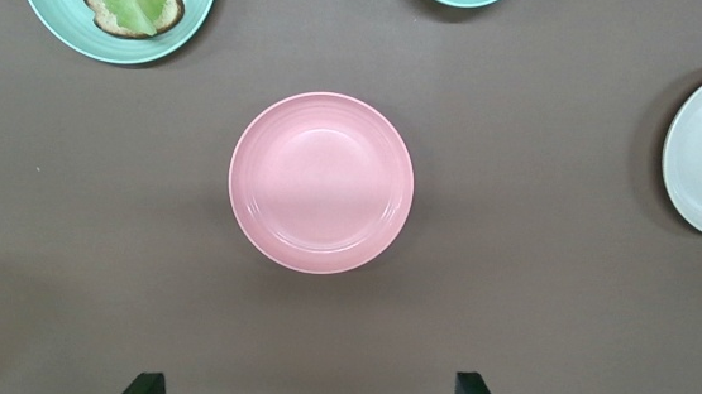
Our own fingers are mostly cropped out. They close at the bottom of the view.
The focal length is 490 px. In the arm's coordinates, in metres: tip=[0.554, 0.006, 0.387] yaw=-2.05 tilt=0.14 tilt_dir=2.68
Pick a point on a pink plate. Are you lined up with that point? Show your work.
Pink plate: at (323, 181)
Going straight down, the gripper lands at: (332, 176)
Gap right in the image ≈ -0.011 m
Gap up in the image ≈ -0.006 m
Image right, in the arm's axes = (cos(yaw), sin(yaw)) = (cos(-2.05), sin(-2.05)) = (-0.461, -0.887)
Image up, in the arm's axes = (-sin(yaw), cos(yaw)) = (0.887, -0.461)
Move = gap right × image right + gap up × image up = -0.011 × (-0.461, -0.887) + (-0.006) × (0.887, -0.461) = (0.000, 0.013) m
Target = tip + move = (0.554, 0.006) + (0.000, 0.013) = (0.554, 0.019) m
Distance to move = √(0.000² + 0.013²) = 0.013 m
Lined up (within 0.02 m)? 0.013 < 0.02, so yes
